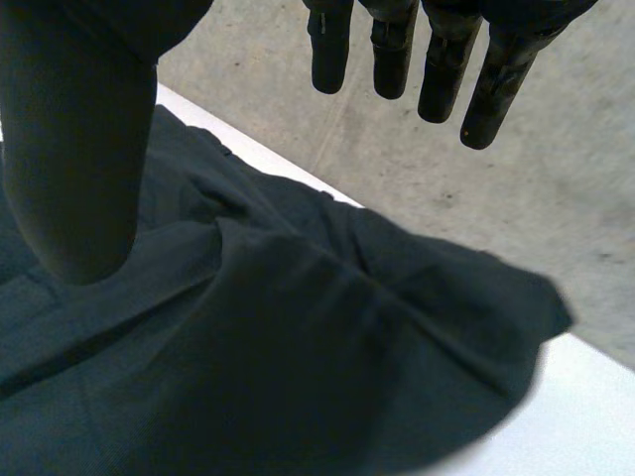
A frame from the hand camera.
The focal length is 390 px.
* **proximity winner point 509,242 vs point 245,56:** Point 509,242.
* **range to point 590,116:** 46.6 cm.
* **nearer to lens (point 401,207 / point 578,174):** Point 578,174.
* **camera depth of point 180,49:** 72.4 cm.
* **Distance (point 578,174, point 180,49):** 68.3 cm.
